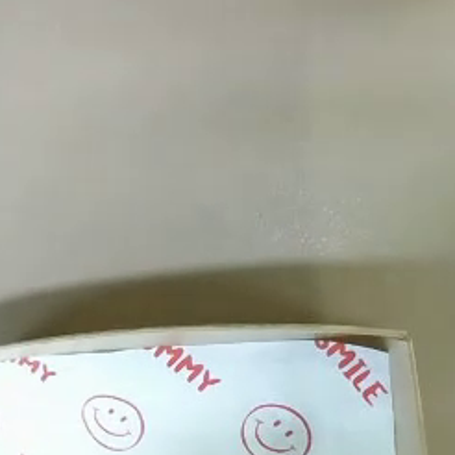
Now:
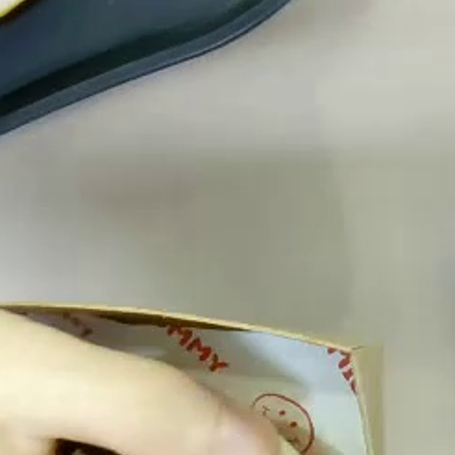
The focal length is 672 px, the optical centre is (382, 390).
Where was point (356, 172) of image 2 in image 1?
[376, 203]
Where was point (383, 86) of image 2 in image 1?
[453, 30]
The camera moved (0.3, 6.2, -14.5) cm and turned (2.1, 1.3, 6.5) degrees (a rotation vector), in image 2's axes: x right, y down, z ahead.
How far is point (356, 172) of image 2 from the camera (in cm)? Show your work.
Same point in image 1: (376, 203)
Lens distortion: too large to triangulate
Depth by eye ≈ 28.7 cm
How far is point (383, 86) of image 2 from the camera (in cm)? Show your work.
Same point in image 1: (453, 30)
Lens distortion: too large to triangulate
Depth by eye ≈ 27.4 cm
